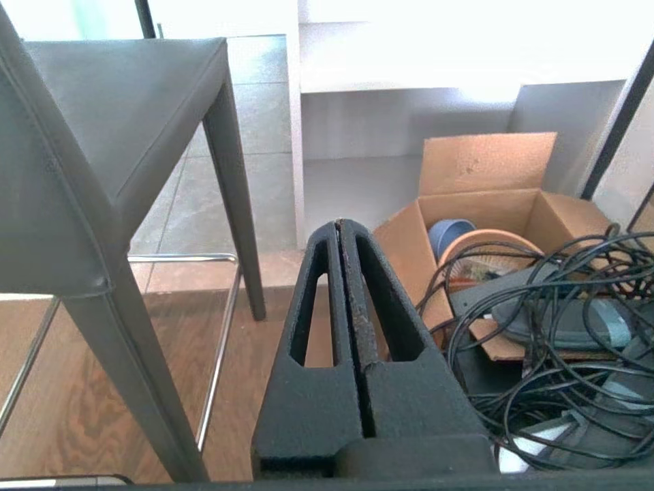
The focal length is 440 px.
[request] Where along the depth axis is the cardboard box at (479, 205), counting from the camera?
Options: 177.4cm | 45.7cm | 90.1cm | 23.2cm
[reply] 90.1cm
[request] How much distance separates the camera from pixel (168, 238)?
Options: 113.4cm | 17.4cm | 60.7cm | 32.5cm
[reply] 113.4cm
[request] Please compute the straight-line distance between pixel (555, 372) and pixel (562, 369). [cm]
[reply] 0.8cm
